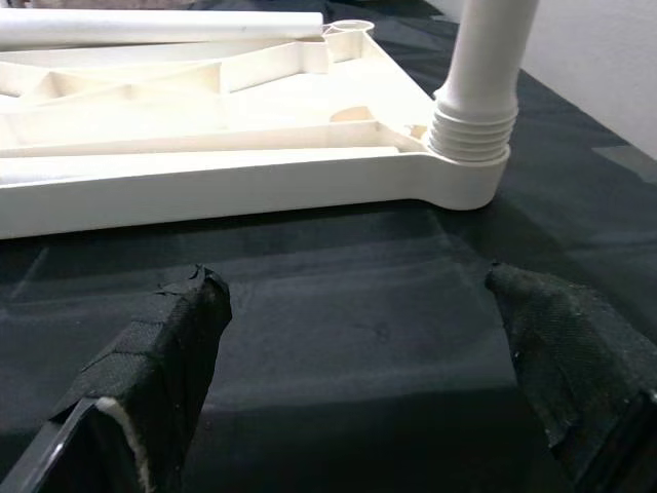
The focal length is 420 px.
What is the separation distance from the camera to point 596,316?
0.231 feet

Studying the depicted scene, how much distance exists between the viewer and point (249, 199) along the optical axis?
0.763ft

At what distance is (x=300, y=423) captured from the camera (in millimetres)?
163

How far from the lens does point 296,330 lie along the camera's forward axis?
0.631 ft

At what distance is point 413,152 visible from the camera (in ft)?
0.774

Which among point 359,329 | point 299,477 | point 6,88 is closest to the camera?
point 299,477

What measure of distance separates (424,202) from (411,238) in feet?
0.122

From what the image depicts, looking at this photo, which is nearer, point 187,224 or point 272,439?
point 272,439

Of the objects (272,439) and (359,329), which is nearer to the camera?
(272,439)

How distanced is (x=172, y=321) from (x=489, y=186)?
21.5 centimetres

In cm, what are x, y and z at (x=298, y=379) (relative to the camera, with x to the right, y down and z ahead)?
(-1.5, 5.6, 17.5)

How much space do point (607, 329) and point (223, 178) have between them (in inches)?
7.50

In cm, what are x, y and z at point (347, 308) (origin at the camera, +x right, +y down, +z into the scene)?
(0.7, 3.0, 20.2)

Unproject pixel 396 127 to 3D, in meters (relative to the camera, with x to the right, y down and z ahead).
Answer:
(0.040, -0.075, 0.263)

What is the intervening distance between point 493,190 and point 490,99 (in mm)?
58

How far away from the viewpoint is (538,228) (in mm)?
243

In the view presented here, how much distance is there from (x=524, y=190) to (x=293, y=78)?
250mm

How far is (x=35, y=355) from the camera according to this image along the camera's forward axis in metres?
0.178

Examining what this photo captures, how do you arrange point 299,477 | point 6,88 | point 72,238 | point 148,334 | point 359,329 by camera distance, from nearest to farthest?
point 148,334 → point 299,477 → point 359,329 → point 72,238 → point 6,88

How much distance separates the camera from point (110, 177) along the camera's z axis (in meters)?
0.208

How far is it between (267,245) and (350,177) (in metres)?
0.061

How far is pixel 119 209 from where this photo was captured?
0.221m

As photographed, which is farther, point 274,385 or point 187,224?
point 187,224
